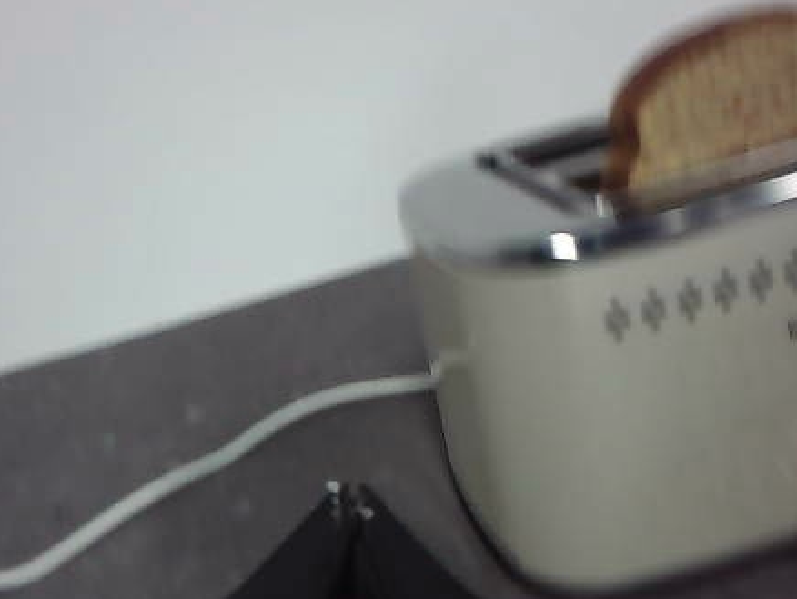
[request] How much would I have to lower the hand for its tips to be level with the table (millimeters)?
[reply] 208 mm
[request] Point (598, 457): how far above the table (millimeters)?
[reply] 93 mm
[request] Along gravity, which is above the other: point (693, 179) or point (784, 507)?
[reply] point (693, 179)
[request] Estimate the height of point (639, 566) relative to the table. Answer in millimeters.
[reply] 34 mm
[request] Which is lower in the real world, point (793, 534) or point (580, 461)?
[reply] point (793, 534)
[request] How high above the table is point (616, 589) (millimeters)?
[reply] 23 mm
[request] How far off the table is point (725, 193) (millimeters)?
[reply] 181 mm
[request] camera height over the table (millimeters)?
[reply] 287 mm
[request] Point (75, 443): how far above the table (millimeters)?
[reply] 0 mm
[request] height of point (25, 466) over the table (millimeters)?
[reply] 0 mm
